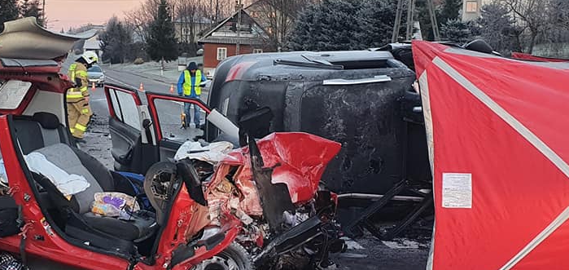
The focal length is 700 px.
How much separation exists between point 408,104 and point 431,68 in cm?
271

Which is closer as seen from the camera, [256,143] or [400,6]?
[256,143]

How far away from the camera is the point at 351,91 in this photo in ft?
26.8

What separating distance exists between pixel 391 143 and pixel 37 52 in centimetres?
402

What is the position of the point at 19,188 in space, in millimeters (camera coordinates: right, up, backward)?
(-2170, -432, -5632)

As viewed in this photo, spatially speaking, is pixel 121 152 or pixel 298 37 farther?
pixel 298 37

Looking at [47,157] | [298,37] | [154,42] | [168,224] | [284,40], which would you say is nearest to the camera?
[168,224]

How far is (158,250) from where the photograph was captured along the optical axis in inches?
210

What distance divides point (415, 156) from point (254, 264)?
3487 millimetres

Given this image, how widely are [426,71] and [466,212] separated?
1089 millimetres

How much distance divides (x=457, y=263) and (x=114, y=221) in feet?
9.03

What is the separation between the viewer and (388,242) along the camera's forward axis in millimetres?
7997

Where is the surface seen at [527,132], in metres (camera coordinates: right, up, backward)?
(1.75, 0.01, -5.20)

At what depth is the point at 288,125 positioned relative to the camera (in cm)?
815

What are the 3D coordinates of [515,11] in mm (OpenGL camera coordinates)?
(14947, 7935, -47274)

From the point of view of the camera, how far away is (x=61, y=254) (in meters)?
5.55

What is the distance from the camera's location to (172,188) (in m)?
5.32

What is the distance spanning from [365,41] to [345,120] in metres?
27.0

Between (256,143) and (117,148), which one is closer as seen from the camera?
(256,143)

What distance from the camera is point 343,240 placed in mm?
6594

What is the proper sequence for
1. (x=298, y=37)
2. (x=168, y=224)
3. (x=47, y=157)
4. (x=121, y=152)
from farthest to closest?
(x=298, y=37) → (x=121, y=152) → (x=47, y=157) → (x=168, y=224)

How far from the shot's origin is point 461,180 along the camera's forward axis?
512 cm

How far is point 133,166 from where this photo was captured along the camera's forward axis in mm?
8439
